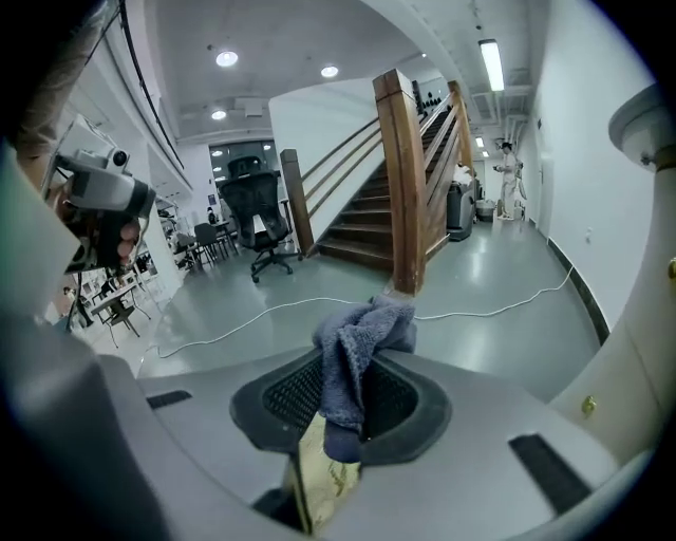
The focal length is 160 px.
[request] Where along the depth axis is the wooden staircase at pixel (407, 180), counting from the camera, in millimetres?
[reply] around 713 millimetres
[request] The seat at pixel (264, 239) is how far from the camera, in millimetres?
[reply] around 1414 millimetres
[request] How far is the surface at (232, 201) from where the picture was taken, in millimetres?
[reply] around 1208 millimetres
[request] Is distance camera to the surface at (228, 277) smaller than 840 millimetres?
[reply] no
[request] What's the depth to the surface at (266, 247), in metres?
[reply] around 1.476 metres
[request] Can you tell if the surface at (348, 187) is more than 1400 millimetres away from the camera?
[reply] yes
